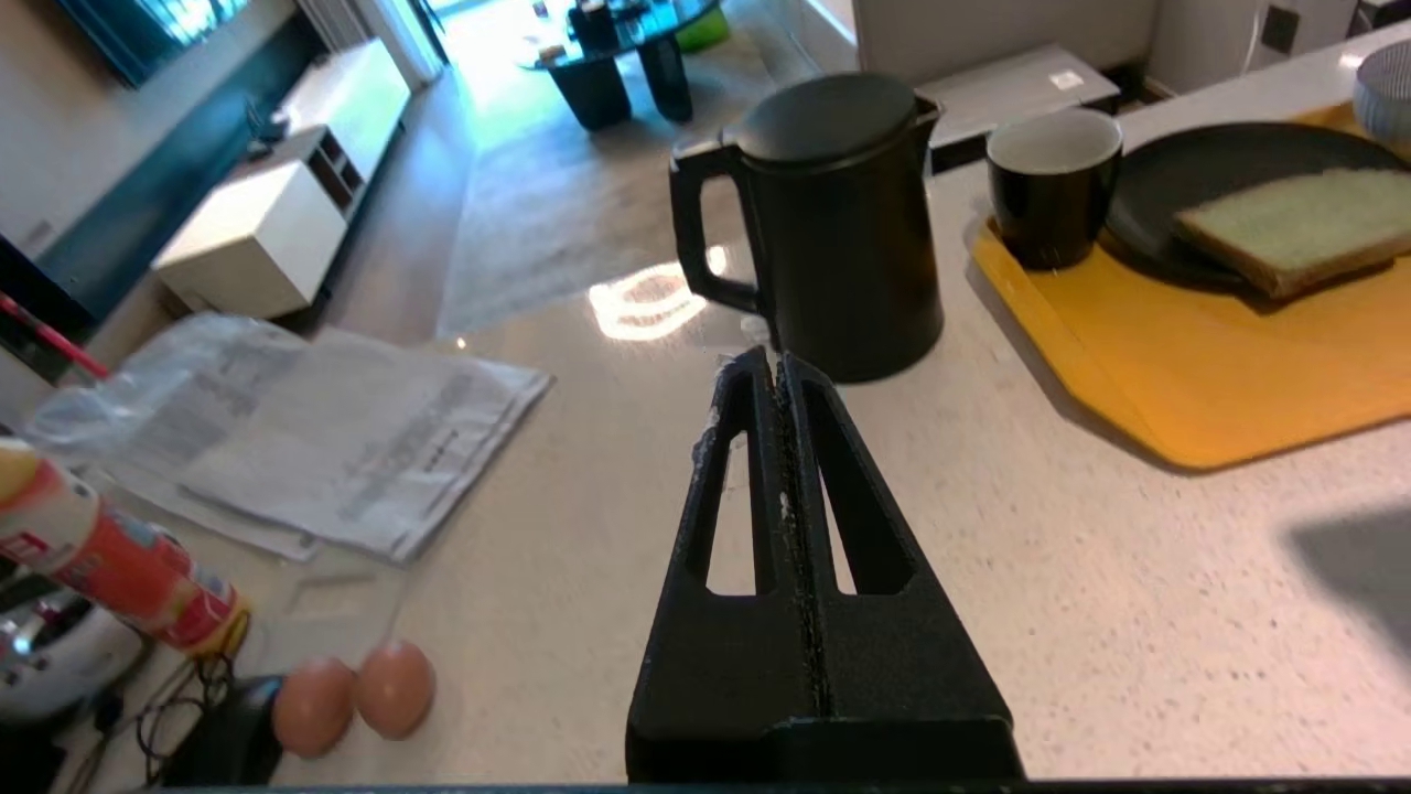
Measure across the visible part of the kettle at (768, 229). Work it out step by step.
Real size ~ 18.3 cm
Edge pixels: (673, 231), (930, 226)
Size in the image = sqrt((930 - 673)**2 + (231 - 226)**2) = 257 px
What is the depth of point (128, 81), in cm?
274.2
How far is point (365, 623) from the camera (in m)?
0.547
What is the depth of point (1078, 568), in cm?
40.7
